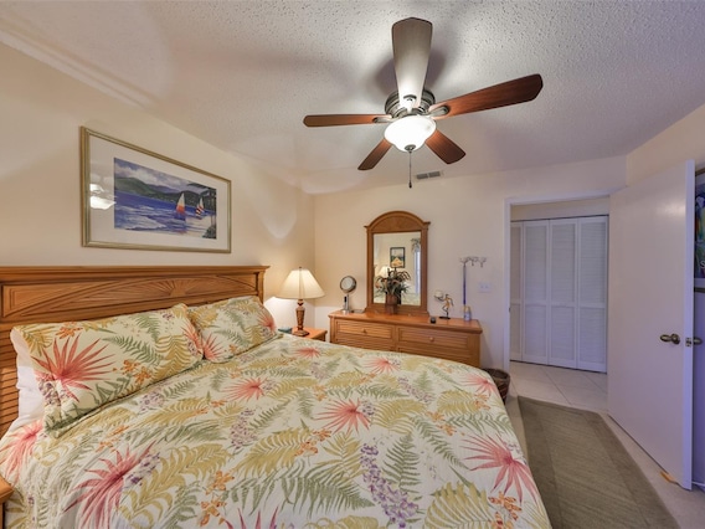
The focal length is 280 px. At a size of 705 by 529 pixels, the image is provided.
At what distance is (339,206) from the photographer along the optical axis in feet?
11.8

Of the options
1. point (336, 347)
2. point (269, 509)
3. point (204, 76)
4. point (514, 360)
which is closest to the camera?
point (269, 509)

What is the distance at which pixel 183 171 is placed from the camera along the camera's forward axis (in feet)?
6.72

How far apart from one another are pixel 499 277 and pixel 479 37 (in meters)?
2.24

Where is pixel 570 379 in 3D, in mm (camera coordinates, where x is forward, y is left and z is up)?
(3286, -2560, -1353)

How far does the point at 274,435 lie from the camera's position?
1.00 meters

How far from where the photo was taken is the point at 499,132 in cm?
211

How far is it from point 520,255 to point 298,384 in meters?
3.65

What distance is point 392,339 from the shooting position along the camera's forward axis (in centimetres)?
291

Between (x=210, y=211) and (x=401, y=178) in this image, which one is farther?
(x=401, y=178)

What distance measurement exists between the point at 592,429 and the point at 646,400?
1.56 ft

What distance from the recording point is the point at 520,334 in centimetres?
388

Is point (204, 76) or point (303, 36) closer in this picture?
point (303, 36)

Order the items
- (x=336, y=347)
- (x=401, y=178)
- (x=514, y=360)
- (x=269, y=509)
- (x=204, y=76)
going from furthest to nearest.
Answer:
(x=514, y=360), (x=401, y=178), (x=336, y=347), (x=204, y=76), (x=269, y=509)

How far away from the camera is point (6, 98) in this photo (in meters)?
1.26

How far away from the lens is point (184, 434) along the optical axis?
99 cm

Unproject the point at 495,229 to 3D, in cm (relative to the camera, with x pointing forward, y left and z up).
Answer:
(292, -150, 37)

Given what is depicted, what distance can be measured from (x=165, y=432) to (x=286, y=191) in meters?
2.62

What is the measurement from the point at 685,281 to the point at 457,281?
1.62m

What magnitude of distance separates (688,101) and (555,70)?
102cm

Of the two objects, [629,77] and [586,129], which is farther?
[586,129]

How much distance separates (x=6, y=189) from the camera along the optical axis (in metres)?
1.26

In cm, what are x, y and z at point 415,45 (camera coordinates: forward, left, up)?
(104, -23, 82)
